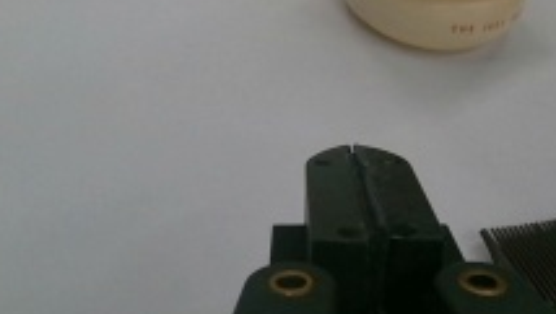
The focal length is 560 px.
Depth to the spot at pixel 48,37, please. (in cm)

27.9

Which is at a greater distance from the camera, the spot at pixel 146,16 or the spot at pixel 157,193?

spot at pixel 146,16

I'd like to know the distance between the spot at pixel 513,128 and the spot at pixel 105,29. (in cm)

20.4

